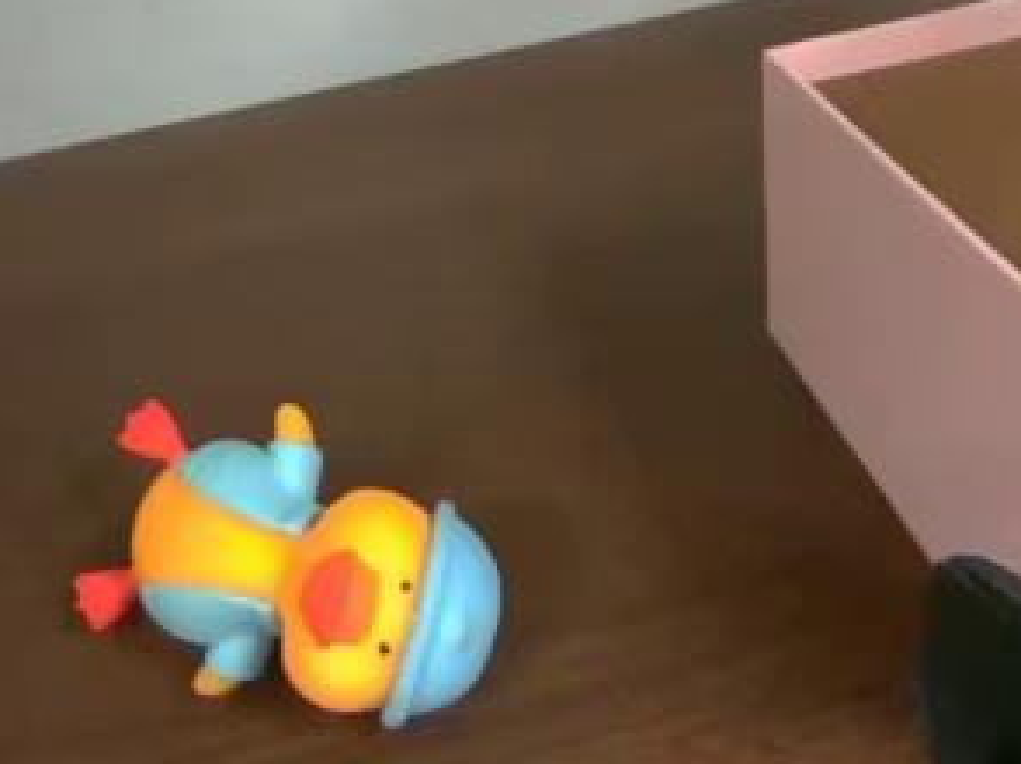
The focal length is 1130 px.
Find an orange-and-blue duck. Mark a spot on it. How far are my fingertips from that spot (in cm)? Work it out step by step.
Where the fingertips would meet: pixel (380, 624), depth: about 9.5 cm
Orange-and-blue duck: pixel (352, 585), depth: about 26.9 cm
Forward = object depth - fingertip depth = 26.9 - 9.5 = 17.4 cm
Right of the fingertips: about -0.8 cm
Down from the fingertips: about 5.2 cm
Straight-line distance = sqrt(forward^2 + right^2 + down^2) = sqrt(17.4^2 + (-0.8)^2 + 5.2^2) = 18.2 cm
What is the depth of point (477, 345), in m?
0.402
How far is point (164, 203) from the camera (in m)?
0.547
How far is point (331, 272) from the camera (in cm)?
46.3
